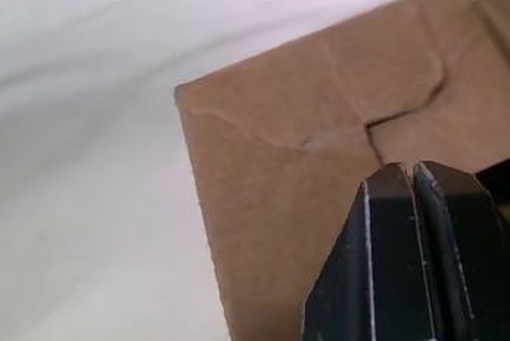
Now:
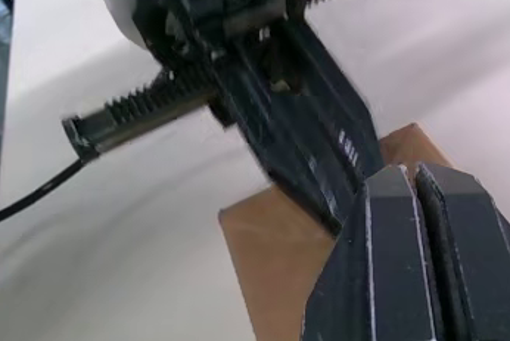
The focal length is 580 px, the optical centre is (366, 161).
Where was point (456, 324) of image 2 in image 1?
on the gripper
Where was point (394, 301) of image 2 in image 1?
on the gripper
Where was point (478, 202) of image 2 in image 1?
on the gripper
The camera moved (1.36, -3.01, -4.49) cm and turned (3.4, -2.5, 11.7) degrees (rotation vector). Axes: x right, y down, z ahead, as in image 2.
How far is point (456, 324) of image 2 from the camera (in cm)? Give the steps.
Match in image 1: it moves with the camera, so can't triangulate
Depth: about 6.3 cm
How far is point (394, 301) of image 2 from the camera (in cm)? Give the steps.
Match in image 1: it moves with the camera, so can't triangulate
Depth: about 6.2 cm
